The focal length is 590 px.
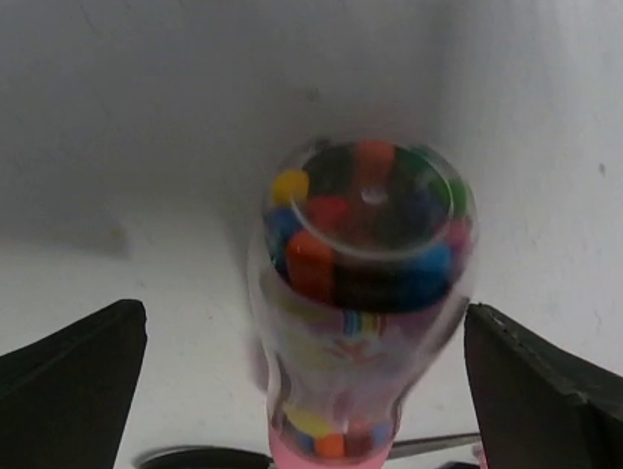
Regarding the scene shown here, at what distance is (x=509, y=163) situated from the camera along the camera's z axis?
0.466 feet

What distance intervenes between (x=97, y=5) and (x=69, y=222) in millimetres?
64

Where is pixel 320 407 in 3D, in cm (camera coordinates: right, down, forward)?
(0.2, 4.4, 14.6)

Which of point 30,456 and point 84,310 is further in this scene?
point 84,310

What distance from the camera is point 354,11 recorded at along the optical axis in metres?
0.115

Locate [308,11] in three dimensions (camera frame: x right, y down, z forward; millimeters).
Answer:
(-1, -44, 115)

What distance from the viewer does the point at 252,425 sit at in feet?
0.792

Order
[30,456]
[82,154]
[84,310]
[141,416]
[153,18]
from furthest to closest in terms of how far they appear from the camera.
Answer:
1. [141,416]
2. [84,310]
3. [82,154]
4. [153,18]
5. [30,456]

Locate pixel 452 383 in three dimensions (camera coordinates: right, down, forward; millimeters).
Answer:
(53, 56, 217)

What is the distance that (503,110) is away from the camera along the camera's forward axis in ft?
0.431

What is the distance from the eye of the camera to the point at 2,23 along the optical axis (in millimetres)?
117

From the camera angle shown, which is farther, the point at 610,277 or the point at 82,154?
the point at 610,277

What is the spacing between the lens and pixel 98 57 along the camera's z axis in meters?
0.122

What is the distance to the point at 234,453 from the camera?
0.258 meters

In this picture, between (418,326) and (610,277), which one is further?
(610,277)

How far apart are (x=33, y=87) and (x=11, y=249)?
57 millimetres

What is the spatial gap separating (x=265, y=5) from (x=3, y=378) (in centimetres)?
8.1

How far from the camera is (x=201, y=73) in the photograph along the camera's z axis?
0.125 meters

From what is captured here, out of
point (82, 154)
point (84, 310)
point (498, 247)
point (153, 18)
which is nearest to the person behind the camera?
point (153, 18)

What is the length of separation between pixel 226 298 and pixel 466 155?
0.277ft

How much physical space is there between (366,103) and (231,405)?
0.145 meters

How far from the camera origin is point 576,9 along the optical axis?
11.4cm

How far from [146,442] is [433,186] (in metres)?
0.197
